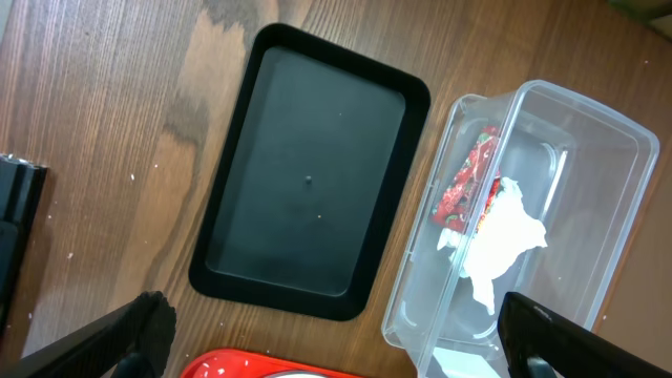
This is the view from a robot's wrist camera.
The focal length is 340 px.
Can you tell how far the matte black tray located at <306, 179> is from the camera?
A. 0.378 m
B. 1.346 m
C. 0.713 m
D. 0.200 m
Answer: A. 0.378 m
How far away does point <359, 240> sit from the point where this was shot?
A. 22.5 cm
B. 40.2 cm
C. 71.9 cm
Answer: B. 40.2 cm
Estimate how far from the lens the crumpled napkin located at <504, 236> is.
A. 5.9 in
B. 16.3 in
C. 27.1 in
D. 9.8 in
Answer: B. 16.3 in
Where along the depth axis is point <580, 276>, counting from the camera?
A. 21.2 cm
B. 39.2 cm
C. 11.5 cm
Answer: B. 39.2 cm
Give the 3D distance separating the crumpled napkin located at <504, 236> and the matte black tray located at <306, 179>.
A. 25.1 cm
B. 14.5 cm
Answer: A. 25.1 cm
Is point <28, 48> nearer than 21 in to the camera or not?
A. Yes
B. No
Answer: A. Yes
